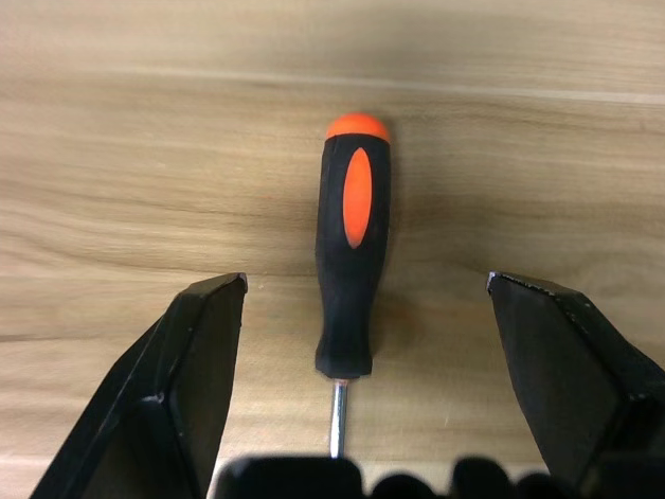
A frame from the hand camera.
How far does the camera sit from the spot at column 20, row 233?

It's roughly 6.1 in from the lens.

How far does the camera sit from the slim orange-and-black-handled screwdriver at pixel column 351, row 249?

It's roughly 5.3 in from the lens.

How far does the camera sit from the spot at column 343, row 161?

It's roughly 5.4 in from the lens.

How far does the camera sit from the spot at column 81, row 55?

It's roughly 6.6 in from the lens.

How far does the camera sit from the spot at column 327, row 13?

It's roughly 6.8 in from the lens.

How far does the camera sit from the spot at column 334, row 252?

It's roughly 5.4 in from the lens.

